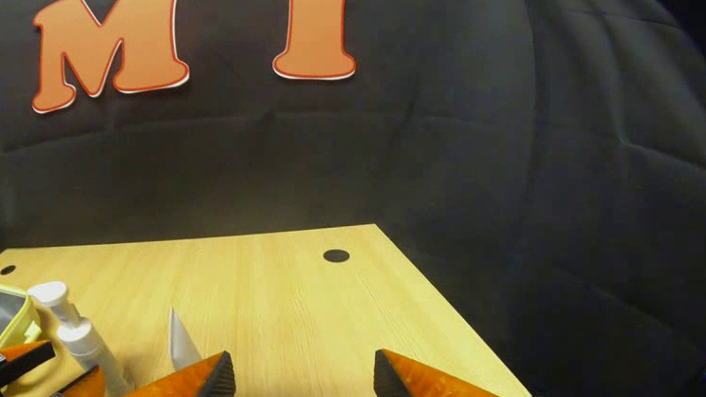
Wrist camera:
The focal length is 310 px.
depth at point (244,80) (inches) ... 20
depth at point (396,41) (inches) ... 22
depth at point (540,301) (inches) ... 25
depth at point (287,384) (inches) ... 11
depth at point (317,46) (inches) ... 20
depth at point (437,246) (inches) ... 29
